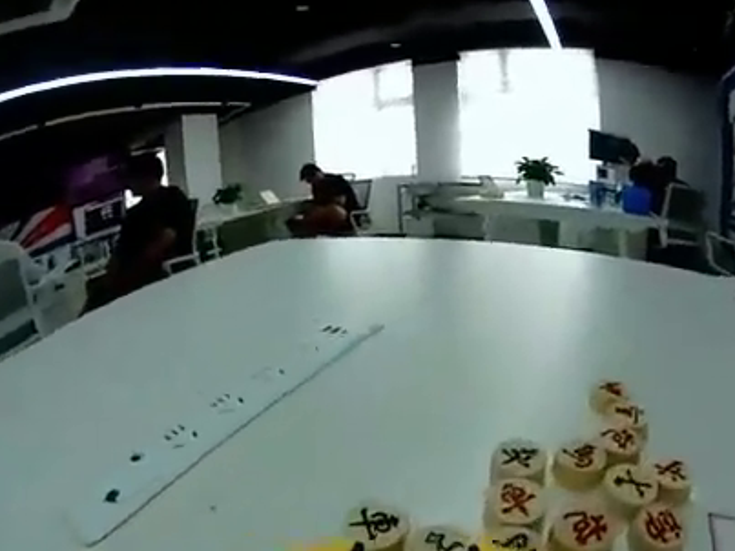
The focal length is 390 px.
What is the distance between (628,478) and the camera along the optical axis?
12.1 centimetres

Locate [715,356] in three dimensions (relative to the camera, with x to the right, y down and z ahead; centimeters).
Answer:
(30.7, 4.9, 23.2)

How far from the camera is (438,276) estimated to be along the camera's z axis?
51.3 centimetres

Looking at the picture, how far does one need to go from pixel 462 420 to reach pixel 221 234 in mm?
4269

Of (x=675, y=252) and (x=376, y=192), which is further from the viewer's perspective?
(x=376, y=192)

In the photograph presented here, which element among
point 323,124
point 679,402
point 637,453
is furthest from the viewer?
point 323,124

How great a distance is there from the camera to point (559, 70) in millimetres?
3695

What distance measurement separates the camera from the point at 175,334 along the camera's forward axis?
40.2 cm

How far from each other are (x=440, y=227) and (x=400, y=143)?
4.208ft

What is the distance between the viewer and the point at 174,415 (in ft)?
0.778

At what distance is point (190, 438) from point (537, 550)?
205mm

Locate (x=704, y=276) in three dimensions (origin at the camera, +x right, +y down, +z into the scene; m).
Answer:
(0.594, -0.043, 0.497)

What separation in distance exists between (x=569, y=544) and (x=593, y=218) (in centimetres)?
201.8

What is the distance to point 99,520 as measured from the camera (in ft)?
0.449

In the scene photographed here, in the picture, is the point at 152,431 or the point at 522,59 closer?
the point at 152,431

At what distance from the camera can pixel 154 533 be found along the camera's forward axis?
0.434ft

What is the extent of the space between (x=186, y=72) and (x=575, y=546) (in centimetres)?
480.2

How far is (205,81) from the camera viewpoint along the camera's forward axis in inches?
179.42

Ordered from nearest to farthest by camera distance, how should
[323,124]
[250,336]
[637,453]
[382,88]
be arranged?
1. [637,453]
2. [250,336]
3. [382,88]
4. [323,124]

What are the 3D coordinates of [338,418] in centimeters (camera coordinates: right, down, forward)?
(-1.8, 8.4, 21.6)

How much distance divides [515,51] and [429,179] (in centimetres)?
204.5

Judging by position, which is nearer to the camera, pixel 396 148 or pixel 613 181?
pixel 613 181

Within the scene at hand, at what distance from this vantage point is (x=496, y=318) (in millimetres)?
350
